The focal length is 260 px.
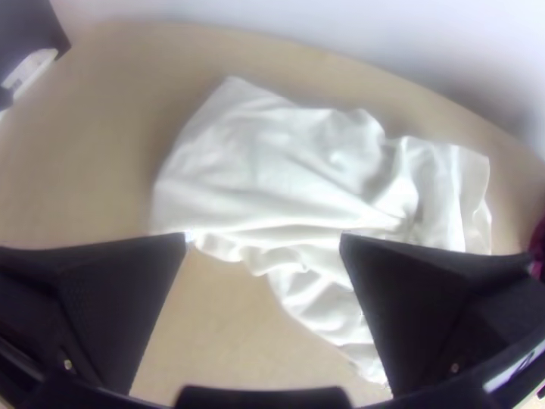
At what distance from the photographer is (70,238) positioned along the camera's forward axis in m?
0.217

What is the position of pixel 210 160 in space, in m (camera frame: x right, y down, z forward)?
(-0.045, -0.031, 0.181)

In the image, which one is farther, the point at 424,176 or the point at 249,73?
the point at 249,73

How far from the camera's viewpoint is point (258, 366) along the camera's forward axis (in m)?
0.173

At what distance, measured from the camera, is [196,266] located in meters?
0.207

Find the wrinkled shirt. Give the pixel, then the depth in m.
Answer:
(278, 167), 0.178 m

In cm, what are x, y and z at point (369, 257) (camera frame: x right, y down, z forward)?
(3.4, 2.0, 8.7)

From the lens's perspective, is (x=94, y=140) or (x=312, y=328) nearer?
(x=312, y=328)

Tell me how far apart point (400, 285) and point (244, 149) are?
0.477ft

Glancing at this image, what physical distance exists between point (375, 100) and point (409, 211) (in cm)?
16.8

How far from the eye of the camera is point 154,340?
180 millimetres

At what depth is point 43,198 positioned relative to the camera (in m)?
0.237

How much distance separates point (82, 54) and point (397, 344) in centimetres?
67.5

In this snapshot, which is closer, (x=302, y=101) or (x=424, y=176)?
(x=424, y=176)

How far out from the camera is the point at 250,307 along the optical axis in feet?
0.633

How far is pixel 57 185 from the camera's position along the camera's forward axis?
0.245 meters

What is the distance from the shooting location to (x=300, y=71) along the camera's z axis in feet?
1.001

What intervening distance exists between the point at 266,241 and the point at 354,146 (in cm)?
10.3
